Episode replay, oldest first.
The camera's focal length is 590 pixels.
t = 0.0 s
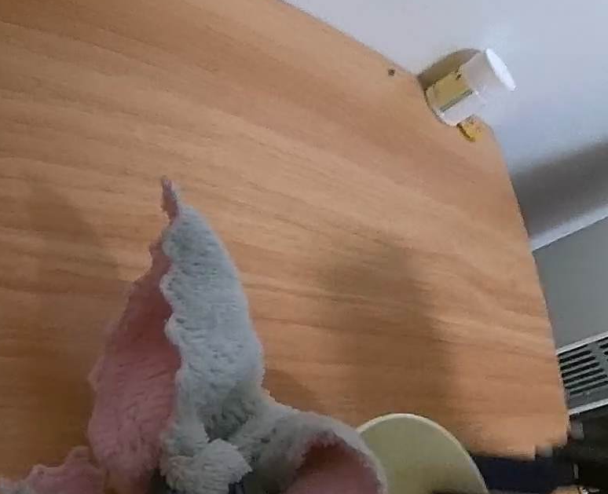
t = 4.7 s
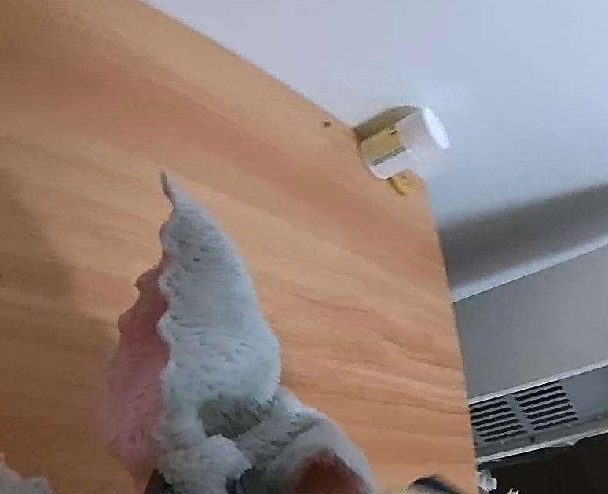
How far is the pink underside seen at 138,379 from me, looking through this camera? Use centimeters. 14.7 cm
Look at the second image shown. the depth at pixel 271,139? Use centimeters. 41.0 cm
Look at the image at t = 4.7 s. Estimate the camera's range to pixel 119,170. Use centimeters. 28.7 cm
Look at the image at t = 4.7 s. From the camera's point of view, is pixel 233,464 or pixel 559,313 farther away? Pixel 559,313
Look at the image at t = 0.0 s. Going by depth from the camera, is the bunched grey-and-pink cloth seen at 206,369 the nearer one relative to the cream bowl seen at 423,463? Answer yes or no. Yes
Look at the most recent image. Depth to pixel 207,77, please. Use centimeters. 38.0 cm
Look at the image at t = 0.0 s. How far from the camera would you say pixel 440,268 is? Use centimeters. 38.7 cm
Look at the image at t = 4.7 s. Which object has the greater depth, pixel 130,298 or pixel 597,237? Pixel 597,237
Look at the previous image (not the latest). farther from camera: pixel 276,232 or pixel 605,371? Pixel 605,371
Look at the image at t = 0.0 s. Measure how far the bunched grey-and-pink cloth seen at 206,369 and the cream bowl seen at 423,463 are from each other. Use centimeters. 11.2 cm
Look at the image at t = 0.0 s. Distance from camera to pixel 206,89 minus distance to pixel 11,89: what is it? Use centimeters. 8.2 cm
